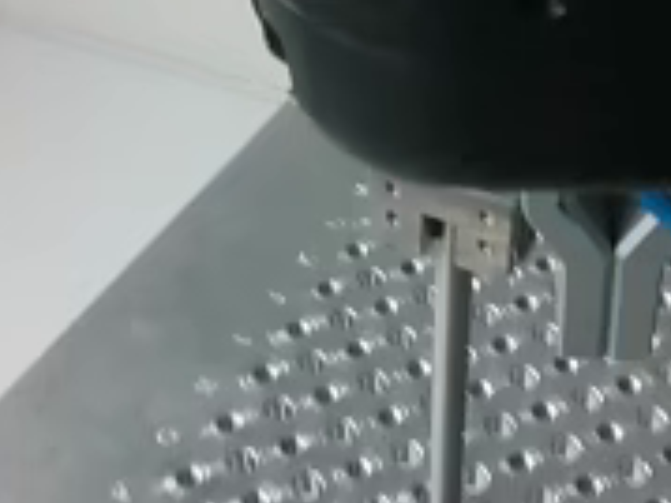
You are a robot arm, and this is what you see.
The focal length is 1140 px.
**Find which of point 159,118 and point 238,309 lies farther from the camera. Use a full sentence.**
Of point 159,118 and point 238,309, the one farther from the camera is point 159,118.

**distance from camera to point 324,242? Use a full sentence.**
The depth of point 324,242 is 0.39 m.

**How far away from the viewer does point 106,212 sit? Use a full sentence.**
In camera coordinates, point 106,212 has a depth of 1.48 m.

